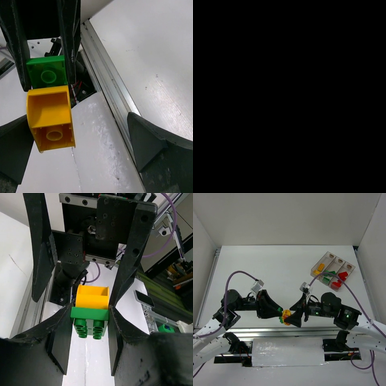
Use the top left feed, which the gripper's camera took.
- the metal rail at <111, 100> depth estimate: 45.7 cm
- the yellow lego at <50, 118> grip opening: 3.1 cm
